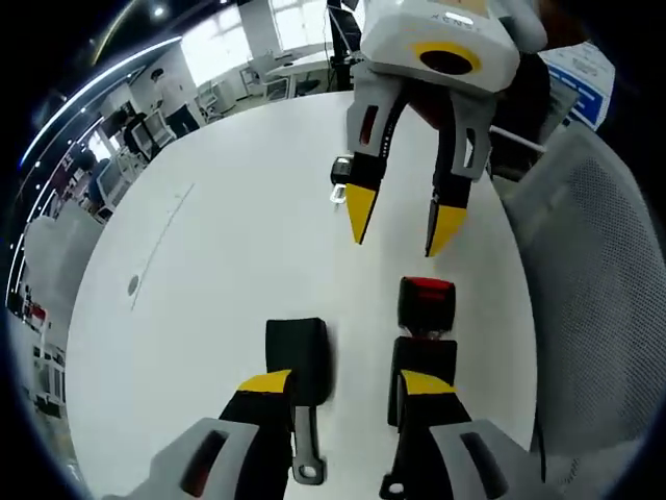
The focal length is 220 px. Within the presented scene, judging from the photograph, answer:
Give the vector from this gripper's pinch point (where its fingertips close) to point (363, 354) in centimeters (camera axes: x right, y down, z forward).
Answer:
(1.4, 1.9, 6.4)

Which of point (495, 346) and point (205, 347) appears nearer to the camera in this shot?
point (495, 346)

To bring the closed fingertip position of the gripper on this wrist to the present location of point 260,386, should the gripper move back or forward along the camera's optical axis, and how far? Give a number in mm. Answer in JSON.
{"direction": "back", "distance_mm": 36}

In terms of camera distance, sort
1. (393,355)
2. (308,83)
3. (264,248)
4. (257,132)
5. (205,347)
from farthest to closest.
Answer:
(308,83) → (257,132) → (264,248) → (205,347) → (393,355)

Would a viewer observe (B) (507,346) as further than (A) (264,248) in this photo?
No

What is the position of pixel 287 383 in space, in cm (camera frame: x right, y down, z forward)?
(-2.5, 5.3, 8.7)

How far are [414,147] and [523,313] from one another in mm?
296

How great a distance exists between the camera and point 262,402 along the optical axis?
0.068 meters

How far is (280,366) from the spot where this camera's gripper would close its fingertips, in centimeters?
6.9

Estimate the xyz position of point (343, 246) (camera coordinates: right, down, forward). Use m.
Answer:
(0.001, -0.020, 0.236)

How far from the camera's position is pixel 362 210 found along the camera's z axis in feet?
0.502

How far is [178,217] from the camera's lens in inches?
12.38

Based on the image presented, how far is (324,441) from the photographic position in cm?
14.4

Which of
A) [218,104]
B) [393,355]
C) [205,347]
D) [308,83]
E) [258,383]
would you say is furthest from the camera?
[218,104]

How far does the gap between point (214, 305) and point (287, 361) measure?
4.88 inches

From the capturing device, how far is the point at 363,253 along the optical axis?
0.229 metres

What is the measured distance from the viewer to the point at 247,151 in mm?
383

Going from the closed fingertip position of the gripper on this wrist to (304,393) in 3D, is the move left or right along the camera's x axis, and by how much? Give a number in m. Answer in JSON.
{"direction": "left", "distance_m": 0.033}

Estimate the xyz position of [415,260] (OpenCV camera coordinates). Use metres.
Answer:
(0.074, -0.005, 0.217)

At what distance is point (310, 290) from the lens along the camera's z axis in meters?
0.216

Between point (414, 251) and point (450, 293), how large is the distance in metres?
0.074

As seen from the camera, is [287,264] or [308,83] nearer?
[287,264]

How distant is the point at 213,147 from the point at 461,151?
577 mm

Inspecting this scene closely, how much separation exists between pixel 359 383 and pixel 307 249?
14.8 cm

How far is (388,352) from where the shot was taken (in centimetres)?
17.8

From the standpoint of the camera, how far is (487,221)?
0.758ft

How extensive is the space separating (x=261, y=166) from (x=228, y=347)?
29.7 cm
